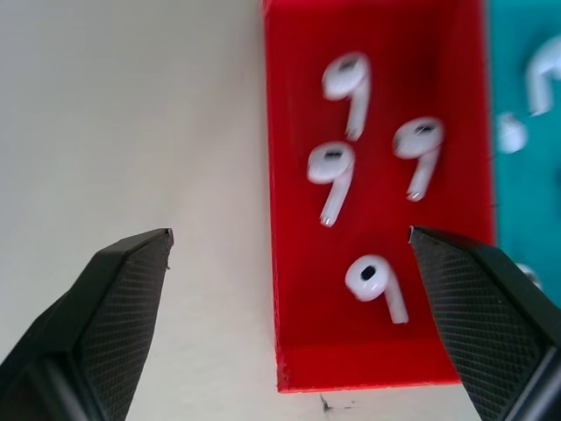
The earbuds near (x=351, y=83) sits 6.1 in from the camera.
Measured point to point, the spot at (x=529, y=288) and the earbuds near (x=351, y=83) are 4.6 in apart.
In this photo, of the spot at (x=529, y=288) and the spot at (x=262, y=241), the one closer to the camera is the spot at (x=529, y=288).
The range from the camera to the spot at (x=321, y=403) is 6.3 in.
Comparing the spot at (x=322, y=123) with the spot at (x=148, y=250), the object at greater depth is the spot at (x=322, y=123).
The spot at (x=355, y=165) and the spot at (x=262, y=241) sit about 2.3 in from each other.
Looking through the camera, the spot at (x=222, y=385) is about 6.2 in away.
